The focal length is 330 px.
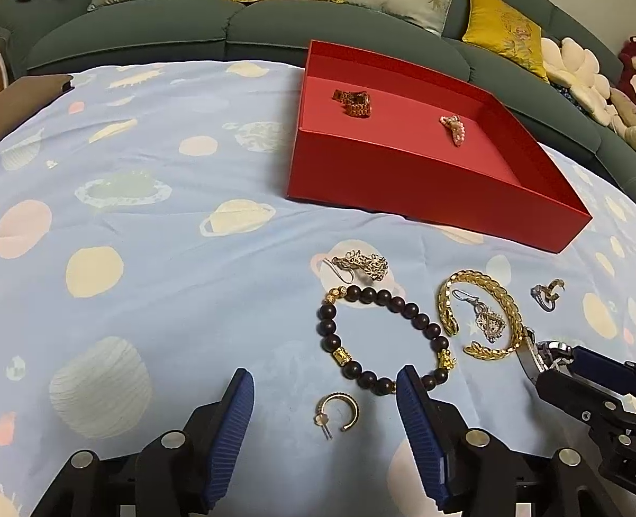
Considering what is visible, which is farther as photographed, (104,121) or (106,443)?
(104,121)

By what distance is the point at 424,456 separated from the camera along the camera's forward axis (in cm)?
7.8

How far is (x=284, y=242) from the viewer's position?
0.181 meters

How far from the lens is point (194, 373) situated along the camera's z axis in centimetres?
12.7

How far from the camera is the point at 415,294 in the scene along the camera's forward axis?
0.579 feet

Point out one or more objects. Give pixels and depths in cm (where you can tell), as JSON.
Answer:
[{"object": "dark beaded bracelet", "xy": [326, 328]}, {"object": "gold bangle", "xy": [502, 291]}, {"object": "silver earring", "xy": [362, 265], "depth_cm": 17.9}, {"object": "small gold hoop earring", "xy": [338, 413]}, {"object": "green sofa", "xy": [229, 24], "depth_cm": 70.4}]

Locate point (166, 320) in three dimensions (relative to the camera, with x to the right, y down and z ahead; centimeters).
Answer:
(-7.1, 2.7, 13.9)

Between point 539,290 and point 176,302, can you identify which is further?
point 539,290

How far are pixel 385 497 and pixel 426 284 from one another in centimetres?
11.7

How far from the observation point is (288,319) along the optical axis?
0.153 metres

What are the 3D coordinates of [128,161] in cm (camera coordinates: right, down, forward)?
(-13.9, -7.5, 20.6)

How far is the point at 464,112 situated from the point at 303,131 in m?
0.319

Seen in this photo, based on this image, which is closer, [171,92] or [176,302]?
[176,302]

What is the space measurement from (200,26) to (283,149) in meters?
0.768

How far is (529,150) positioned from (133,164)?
36.6cm

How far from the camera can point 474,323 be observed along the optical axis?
0.173 metres

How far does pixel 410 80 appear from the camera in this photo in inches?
13.85

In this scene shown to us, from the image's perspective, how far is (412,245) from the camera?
19.8 centimetres
